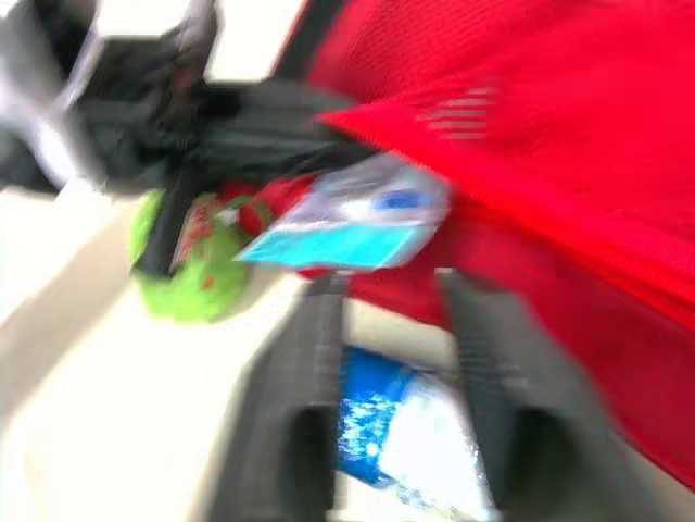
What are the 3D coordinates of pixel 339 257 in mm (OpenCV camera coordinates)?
(-3, 0, 120)

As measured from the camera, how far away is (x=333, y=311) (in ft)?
0.255

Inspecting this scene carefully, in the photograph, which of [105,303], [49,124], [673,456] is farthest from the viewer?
[105,303]

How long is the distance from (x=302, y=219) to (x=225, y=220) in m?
0.046

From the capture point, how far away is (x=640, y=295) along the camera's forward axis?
114 millimetres

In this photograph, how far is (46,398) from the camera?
230 millimetres

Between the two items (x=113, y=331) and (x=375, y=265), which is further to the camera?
(x=113, y=331)

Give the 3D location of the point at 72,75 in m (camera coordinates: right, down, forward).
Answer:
(-0.099, -0.063, 0.148)

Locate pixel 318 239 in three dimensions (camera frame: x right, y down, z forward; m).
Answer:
(-0.010, -0.005, 0.134)

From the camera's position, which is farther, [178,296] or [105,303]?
[105,303]

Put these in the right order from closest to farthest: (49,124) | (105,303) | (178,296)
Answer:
(49,124)
(178,296)
(105,303)

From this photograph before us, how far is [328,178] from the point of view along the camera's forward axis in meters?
0.154

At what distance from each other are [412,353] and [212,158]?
100 millimetres

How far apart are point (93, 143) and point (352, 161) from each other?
91 mm

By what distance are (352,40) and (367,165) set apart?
71 mm

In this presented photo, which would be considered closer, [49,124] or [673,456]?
[673,456]

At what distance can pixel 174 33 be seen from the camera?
143 mm

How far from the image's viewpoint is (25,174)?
163 millimetres

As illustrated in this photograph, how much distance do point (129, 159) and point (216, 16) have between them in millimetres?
61

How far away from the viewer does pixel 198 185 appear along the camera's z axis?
167 millimetres

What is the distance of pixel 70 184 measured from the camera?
157mm

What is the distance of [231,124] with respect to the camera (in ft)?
0.485

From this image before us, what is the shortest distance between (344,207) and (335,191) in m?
0.011
